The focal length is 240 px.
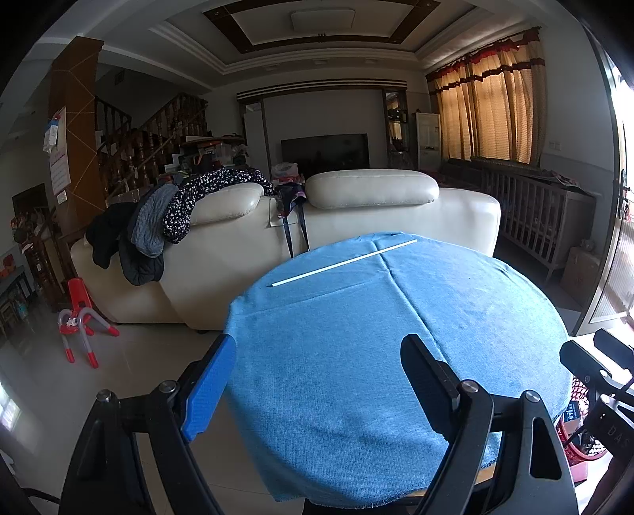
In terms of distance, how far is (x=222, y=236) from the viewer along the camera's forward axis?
936mm

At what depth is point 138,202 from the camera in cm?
88.8

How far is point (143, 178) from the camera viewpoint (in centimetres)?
223.0

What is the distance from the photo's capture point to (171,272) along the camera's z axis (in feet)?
3.356

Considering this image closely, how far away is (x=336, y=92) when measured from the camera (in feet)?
12.360

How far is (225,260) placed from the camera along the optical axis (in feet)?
3.215

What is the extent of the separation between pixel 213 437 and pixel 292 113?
4.950 meters

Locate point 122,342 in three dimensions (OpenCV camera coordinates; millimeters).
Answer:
(-1403, 507, 1284)

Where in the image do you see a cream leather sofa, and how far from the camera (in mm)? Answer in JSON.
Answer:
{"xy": [277, 246], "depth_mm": 953}

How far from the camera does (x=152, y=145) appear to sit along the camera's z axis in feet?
7.711

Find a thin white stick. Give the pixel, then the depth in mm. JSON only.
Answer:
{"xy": [344, 262], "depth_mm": 758}

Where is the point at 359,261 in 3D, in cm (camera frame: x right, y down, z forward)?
(13.5, -3.4, 75.7)

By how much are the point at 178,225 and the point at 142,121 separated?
375.1cm

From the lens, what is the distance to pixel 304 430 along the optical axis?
11.52 inches

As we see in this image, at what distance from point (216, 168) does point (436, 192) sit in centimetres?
291.5

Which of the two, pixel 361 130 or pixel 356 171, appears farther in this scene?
pixel 361 130

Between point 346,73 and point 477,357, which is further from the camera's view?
point 346,73

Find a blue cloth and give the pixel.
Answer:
(396,337)

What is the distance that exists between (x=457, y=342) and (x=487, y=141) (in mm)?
3548

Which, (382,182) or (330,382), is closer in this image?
(330,382)
